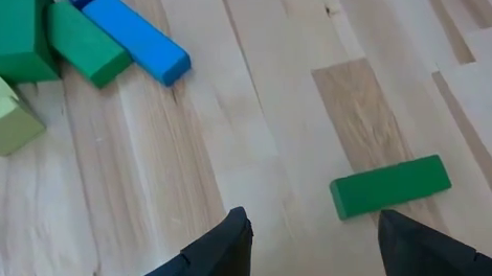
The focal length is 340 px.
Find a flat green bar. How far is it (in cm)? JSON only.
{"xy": [390, 186], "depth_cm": 21.2}
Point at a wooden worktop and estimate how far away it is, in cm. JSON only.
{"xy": [259, 134], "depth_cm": 22.8}
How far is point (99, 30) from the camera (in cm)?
22.1
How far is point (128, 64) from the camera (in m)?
0.230
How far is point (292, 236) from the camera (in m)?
0.209
